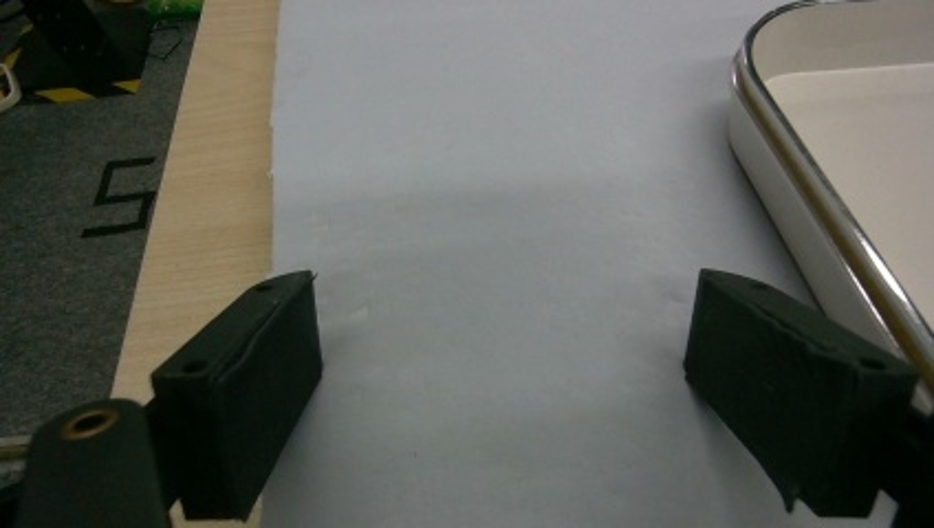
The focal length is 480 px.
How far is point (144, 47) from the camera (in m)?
1.050
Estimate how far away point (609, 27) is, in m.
0.170
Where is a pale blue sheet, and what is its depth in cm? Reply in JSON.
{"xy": [496, 166], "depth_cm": 13.7}
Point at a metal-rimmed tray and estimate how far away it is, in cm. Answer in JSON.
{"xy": [794, 188], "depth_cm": 10.4}
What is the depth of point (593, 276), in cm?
11.9
